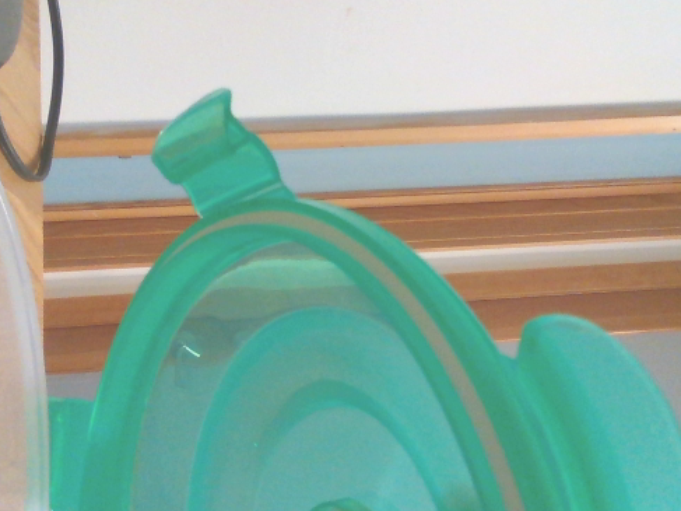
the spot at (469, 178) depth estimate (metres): 1.6
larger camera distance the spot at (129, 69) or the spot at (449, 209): spot at (449, 209)
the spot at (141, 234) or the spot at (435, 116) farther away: spot at (141, 234)
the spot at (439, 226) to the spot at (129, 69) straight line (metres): 1.0
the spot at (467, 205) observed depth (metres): 1.7
